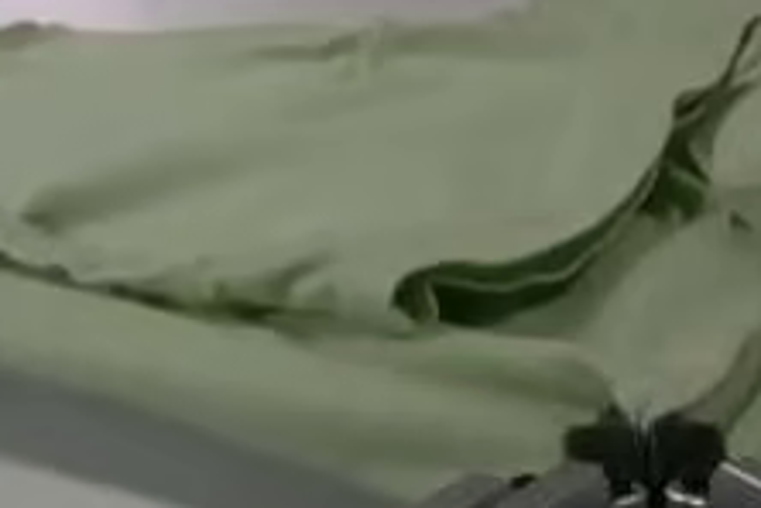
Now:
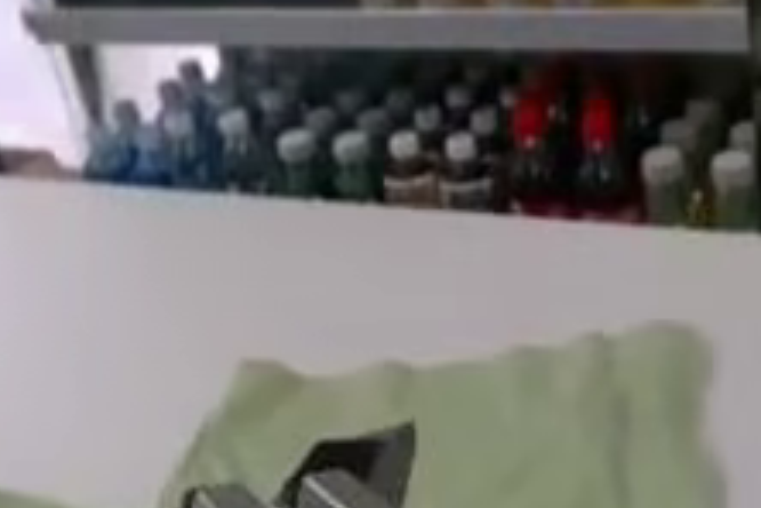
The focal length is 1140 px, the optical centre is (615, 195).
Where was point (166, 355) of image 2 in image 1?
hidden
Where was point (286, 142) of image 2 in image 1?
out of view
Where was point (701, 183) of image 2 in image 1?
out of view
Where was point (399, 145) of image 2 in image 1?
out of view
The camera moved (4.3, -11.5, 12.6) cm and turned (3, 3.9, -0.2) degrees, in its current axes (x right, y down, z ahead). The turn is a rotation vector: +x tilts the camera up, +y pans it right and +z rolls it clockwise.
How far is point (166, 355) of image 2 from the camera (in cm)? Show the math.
In image 1: hidden, so can't triangulate
Depth by eye ≈ 44.4 cm
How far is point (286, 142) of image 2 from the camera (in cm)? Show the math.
In image 1: out of view, so can't triangulate
Depth by eye ≈ 124.3 cm
